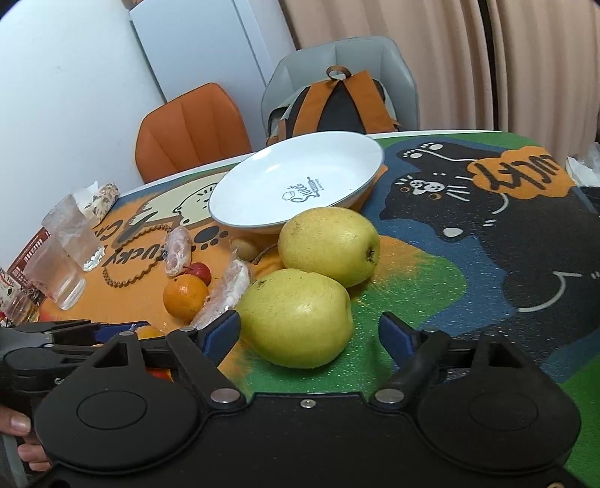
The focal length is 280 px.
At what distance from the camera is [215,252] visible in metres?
0.31

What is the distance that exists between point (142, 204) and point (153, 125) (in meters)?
0.68

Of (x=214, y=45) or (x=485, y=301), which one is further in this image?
(x=214, y=45)

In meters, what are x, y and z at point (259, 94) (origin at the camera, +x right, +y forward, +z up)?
(-0.195, 0.994, 0.611)

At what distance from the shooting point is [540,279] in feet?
0.53

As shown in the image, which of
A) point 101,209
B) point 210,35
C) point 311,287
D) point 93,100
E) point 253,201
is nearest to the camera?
point 311,287

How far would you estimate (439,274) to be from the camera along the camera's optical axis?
0.20 metres

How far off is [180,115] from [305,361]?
1.17 metres

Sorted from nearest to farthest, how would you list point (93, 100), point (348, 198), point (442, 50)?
point (348, 198) → point (93, 100) → point (442, 50)

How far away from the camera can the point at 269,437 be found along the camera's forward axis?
1.77 inches

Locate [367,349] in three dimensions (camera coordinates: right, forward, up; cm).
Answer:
(4.0, 17.7, -6.9)

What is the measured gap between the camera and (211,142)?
103.2 centimetres

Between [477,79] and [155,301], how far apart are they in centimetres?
159.9

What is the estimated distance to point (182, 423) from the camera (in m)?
0.04

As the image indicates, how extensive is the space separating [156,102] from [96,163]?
449mm

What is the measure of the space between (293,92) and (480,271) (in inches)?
31.09

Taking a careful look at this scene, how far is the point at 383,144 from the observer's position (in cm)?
39.2

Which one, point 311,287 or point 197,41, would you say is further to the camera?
point 197,41

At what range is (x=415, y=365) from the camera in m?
0.07

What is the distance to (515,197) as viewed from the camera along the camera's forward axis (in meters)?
0.23

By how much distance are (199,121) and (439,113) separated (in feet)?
3.95

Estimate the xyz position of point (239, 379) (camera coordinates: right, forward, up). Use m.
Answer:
(-0.050, 0.184, -0.097)

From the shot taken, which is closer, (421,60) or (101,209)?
(101,209)
